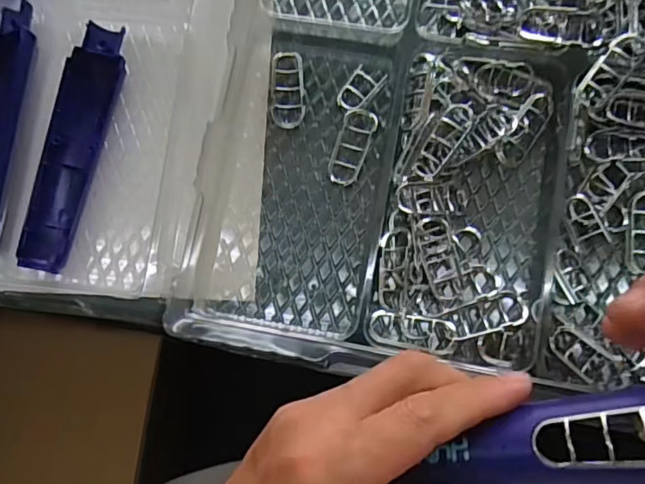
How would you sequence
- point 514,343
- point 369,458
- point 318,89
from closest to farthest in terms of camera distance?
point 369,458, point 514,343, point 318,89

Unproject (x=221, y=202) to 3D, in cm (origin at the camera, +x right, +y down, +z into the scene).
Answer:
(-6.7, -2.6, 34.8)

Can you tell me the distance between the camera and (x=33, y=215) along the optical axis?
34.8cm

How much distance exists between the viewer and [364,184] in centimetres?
34.8

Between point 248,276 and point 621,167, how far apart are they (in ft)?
0.807

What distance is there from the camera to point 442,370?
223 mm

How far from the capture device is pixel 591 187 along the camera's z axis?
0.335 m

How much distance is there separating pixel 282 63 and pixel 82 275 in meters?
0.197

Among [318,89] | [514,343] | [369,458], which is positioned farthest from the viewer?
[318,89]

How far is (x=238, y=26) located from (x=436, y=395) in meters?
0.269

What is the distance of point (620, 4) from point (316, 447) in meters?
0.323

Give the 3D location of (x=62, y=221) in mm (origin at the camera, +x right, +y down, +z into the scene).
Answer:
(-176, -14, 359)

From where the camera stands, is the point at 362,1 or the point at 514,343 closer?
the point at 514,343

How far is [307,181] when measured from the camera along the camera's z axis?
354mm

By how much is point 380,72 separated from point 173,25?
0.492ft

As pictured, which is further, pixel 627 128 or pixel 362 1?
pixel 362 1

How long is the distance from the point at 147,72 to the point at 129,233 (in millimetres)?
114

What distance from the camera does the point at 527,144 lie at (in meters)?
0.346

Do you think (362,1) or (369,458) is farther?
(362,1)

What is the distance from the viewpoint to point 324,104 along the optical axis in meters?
0.361

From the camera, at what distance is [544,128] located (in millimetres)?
344

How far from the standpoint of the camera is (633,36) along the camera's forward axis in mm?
327

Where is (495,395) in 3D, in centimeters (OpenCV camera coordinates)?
(6.8, 6.0, 20.7)
